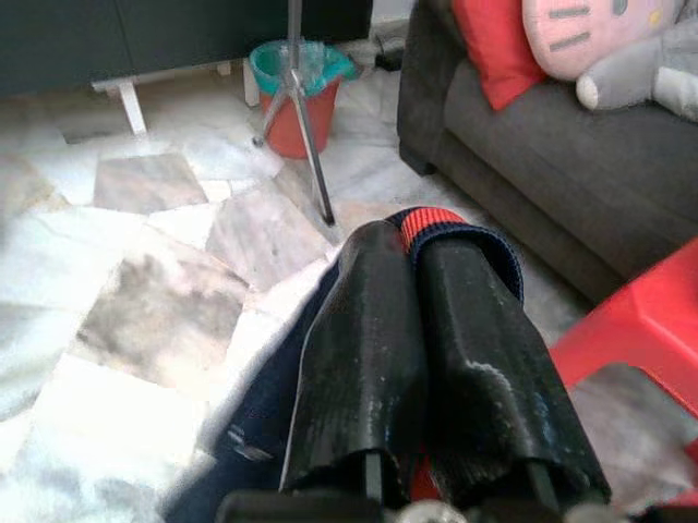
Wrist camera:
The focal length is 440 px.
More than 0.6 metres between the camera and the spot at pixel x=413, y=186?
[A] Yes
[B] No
A
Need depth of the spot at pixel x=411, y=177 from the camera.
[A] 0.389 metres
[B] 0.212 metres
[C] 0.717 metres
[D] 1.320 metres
D
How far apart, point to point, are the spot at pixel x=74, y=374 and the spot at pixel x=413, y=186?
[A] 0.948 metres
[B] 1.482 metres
A
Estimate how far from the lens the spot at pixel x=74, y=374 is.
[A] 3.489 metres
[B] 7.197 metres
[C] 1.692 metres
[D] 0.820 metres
D
